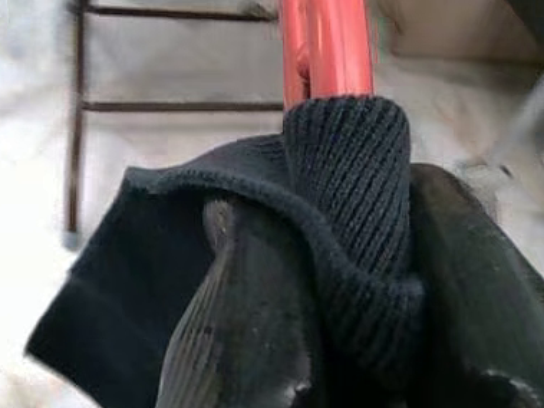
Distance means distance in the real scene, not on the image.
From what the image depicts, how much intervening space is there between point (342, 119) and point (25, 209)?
3.035ft

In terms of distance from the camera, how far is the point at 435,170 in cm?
8.2

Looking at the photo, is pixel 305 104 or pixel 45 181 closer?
pixel 305 104

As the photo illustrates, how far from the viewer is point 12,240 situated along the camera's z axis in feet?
2.868

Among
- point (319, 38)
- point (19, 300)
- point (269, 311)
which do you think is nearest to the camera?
point (269, 311)

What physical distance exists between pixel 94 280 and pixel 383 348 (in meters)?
0.073

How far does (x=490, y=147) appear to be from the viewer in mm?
1327

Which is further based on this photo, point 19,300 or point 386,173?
point 19,300

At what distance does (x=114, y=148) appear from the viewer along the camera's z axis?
3.359 feet

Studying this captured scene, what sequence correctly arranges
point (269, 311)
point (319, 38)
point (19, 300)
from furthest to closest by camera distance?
point (19, 300), point (319, 38), point (269, 311)

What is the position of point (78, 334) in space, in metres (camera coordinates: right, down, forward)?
(-0.042, 0.028, 0.126)

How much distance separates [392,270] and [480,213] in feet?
0.048

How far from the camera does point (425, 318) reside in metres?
0.063

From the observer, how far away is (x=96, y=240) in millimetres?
116

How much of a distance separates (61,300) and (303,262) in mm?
82

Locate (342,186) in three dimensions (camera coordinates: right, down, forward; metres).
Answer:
(0.008, -0.002, 0.070)

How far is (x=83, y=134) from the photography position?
1.017m

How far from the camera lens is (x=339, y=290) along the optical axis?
0.209ft

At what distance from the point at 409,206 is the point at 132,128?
1035 mm

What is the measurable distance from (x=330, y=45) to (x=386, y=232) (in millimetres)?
33

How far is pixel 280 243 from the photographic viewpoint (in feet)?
0.218

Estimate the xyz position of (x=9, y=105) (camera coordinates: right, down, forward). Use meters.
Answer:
(-0.457, -0.170, 1.013)

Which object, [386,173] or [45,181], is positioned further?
[45,181]
